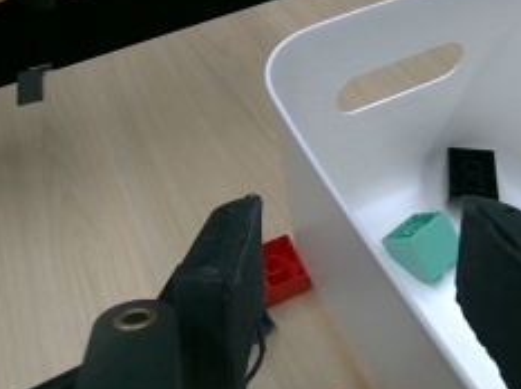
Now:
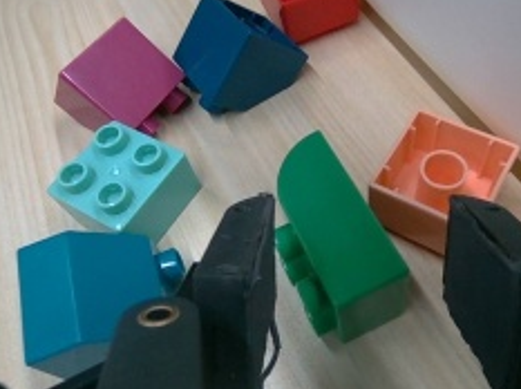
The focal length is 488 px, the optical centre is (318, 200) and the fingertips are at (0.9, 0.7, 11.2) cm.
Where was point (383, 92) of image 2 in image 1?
[321, 350]
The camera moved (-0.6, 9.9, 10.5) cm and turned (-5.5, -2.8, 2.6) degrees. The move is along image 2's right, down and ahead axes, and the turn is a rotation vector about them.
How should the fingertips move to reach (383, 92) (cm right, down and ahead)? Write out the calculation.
Same point in image 1: (321, 350)
Lens distortion: small
Corrected for the turn = (321, 350) rotated by (5.5, 2.8, -2.6) degrees = (350, 299)
Disparity in y = 299 − 92 = 207 px
Pixels from centre = 299 − 200 = 99 px
Depth = (focal length × move down − pixels from centre × move ahead) / disparity = (488 × 9.9 − 99 × 10.5) / 207 = (4831.2 − 1039.5) / 207 = 3791.7 / 207 = 18.3 cm
Right of the camera = (x − centre x) × depth / focal length = (383 − 318) × 18.3 / 488 = 2.4 cm
Down from the camera = (y − centre y) × depth / focal length = (92 − 200) × 18.3 / 488 = -4.0 cm
From the fingertips = (right, down, depth) − fingertips = (2.4, -4.0, 18.3) − (0.9, 0.7, 11.2) = (1.5, -4.7, 7.1) cm
Between the fingers? no
